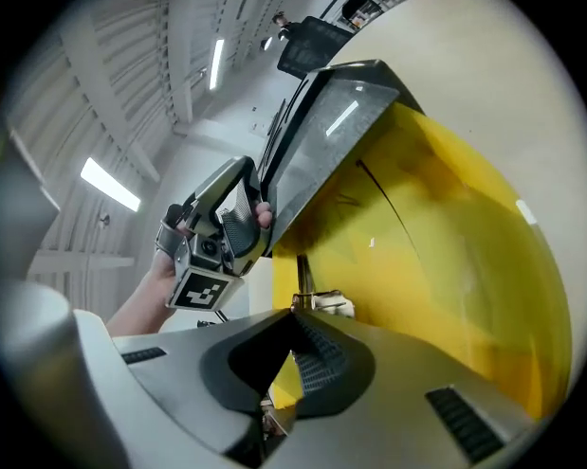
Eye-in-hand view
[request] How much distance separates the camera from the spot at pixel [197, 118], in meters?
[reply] Approximately 2.423 meters.
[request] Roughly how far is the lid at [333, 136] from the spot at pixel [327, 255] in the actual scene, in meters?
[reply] Approximately 0.113 meters.
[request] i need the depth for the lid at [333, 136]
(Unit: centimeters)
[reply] Approximately 8.9 centimeters.
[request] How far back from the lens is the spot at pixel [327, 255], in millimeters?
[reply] Approximately 152 millimeters.
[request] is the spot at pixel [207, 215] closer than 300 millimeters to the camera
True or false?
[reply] True.
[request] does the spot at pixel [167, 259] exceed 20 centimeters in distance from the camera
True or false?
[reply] False.
